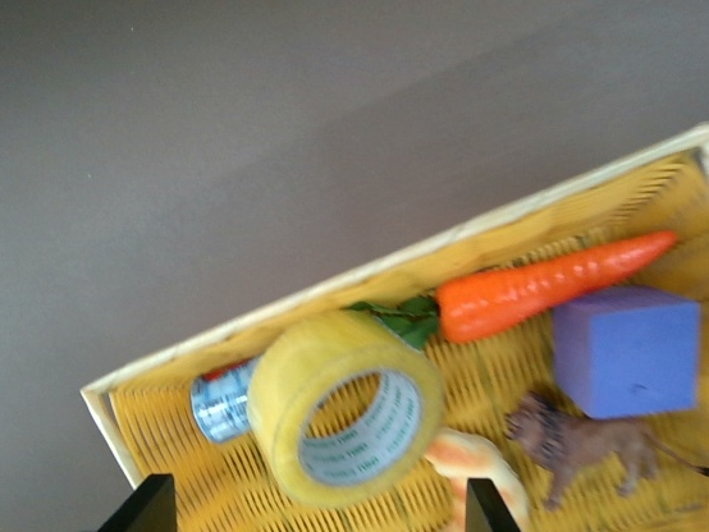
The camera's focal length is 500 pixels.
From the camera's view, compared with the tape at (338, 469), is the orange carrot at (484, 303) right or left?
Right
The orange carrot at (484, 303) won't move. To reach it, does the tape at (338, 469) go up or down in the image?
Up
